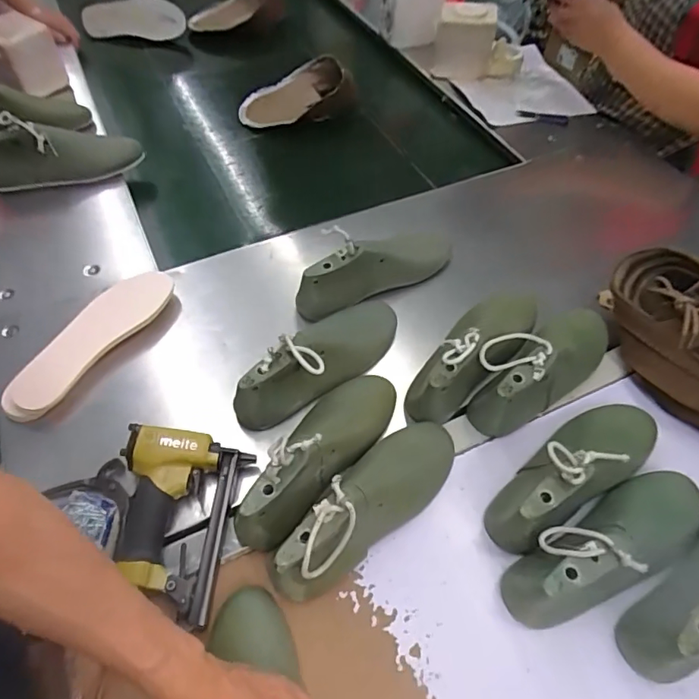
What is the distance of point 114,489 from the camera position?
518 millimetres

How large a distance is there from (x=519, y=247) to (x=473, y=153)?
0.737ft

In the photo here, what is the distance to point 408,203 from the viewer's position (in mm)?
865

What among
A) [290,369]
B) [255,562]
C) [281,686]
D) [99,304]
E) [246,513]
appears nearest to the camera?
[281,686]

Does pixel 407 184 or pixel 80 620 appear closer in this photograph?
pixel 80 620

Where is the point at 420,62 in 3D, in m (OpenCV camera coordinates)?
(0.165, -0.685, 1.219)

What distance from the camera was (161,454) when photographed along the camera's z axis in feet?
1.716

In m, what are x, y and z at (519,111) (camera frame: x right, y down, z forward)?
(0.339, -0.477, 1.038)

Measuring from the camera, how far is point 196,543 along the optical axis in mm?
515

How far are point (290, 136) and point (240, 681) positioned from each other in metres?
0.921

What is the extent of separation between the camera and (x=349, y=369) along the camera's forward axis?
0.627 meters

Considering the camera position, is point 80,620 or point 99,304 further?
point 99,304

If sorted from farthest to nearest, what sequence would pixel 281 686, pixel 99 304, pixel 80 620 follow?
pixel 99 304, pixel 281 686, pixel 80 620

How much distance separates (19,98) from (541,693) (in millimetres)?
1142

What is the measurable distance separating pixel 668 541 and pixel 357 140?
820 mm

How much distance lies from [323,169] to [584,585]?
34.13 inches

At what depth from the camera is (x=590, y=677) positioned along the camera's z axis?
0.478 metres

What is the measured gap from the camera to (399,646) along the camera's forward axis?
47.6cm

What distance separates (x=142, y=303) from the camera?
0.682m

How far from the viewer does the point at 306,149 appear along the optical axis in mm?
1019

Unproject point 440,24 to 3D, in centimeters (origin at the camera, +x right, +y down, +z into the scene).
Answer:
(18.5, -67.3, 106.2)

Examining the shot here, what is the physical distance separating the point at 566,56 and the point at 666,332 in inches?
87.39

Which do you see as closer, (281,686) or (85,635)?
(85,635)
